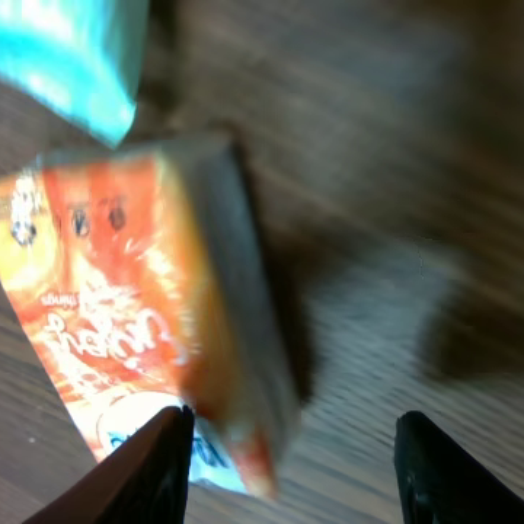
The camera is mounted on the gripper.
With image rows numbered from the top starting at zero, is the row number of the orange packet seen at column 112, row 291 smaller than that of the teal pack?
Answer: No
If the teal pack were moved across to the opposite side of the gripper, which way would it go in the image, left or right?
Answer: Right
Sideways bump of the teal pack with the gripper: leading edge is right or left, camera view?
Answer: Left
